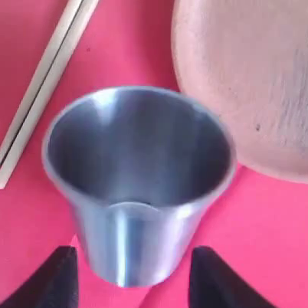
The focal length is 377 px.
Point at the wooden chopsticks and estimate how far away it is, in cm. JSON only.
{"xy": [42, 92], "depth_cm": 21.7}
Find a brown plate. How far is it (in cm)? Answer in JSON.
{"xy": [286, 85], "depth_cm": 19.7}
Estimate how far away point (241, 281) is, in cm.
9.4
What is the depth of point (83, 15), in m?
0.205
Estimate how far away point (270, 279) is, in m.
0.228
